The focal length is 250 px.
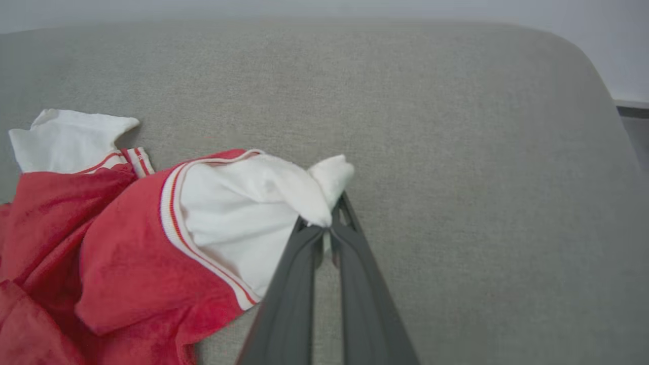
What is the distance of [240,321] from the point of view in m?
0.189

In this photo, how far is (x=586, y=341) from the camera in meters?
0.172

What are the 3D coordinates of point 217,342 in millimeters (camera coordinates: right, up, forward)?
(-81, -125, 186)

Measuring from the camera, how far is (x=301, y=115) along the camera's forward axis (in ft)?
0.827

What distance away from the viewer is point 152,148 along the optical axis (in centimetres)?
24.7

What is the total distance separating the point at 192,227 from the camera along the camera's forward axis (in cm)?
11.8

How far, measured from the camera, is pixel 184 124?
25.7cm

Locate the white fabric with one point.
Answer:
[254,213]

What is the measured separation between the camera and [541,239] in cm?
20.0

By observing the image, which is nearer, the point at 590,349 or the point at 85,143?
the point at 590,349

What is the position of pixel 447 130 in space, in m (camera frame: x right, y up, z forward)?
(0.122, 0.048, 0.240)

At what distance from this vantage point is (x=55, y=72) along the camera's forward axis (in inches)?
12.47

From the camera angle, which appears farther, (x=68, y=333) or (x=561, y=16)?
(x=561, y=16)

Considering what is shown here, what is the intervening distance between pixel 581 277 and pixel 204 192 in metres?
0.283

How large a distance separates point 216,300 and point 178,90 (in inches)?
9.06

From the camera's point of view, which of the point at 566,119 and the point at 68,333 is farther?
the point at 566,119

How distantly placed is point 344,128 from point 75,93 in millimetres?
335

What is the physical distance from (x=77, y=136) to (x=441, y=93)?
39.0 cm
